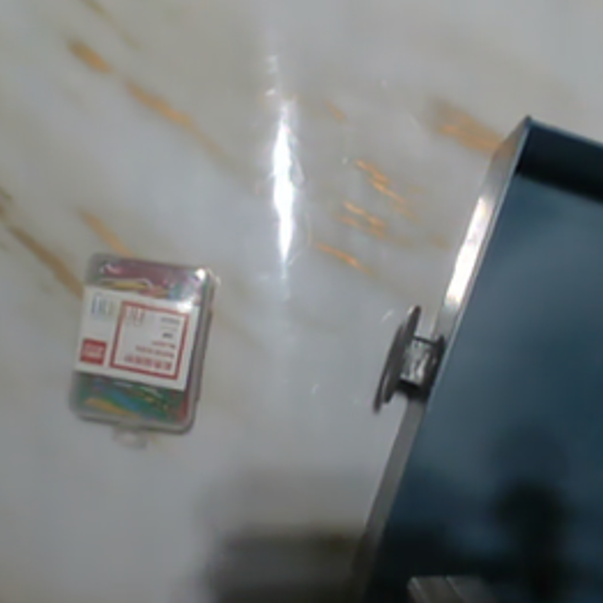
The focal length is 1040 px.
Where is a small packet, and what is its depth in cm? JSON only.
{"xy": [146, 300], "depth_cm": 43.0}
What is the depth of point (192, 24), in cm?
44.7
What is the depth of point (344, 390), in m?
0.452
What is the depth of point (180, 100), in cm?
44.8
